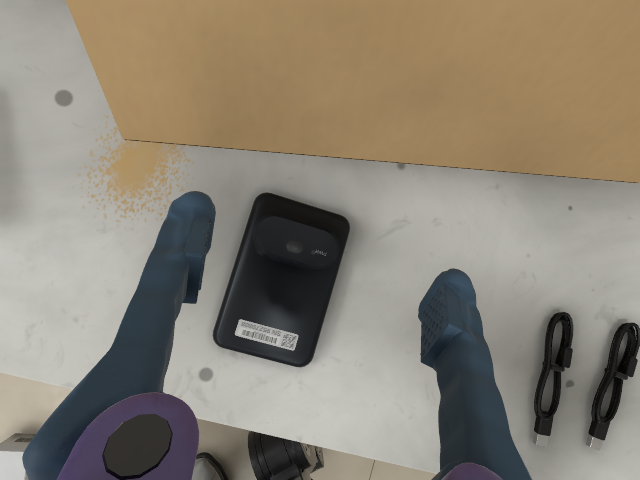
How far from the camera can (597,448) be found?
293 mm

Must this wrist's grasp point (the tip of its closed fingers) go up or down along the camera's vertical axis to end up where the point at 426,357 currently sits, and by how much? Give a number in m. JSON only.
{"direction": "down", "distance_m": 0.036}

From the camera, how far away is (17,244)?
0.247 meters

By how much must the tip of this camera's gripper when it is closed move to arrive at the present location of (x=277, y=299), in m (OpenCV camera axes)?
(-0.039, 0.043, 0.115)

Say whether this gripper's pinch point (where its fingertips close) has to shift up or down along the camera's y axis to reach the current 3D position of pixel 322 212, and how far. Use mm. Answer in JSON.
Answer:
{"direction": "up", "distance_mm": 32}

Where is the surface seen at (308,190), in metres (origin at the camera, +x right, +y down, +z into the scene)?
(-0.011, -0.047, 0.277)

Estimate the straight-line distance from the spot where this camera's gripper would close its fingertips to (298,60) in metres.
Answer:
0.093

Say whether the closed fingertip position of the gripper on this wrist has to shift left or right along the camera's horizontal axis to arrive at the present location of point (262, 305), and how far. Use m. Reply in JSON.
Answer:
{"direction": "left", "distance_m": 0.051}

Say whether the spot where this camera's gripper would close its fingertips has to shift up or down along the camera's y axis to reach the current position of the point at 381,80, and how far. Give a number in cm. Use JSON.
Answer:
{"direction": "up", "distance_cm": 8.7}

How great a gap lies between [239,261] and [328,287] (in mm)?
79

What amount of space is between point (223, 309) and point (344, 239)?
0.119 metres

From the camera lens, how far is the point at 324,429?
0.887 feet

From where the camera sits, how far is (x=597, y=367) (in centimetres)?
30.4

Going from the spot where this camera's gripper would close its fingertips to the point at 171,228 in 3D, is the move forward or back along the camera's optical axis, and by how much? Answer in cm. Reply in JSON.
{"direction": "back", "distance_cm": 3.4}

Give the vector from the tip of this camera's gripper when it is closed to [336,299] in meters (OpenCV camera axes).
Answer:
(0.013, 0.048, 0.140)

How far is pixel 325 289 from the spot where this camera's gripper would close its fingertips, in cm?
12.5

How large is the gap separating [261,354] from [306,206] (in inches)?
5.18

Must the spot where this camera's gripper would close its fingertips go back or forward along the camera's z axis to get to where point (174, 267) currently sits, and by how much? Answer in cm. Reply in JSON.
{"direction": "back", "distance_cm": 4.9}

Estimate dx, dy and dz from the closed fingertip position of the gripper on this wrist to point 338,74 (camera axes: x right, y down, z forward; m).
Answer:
(0.007, -0.089, 0.008)

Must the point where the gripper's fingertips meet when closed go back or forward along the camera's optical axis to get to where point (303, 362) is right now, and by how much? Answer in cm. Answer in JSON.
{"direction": "forward", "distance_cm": 11.5}
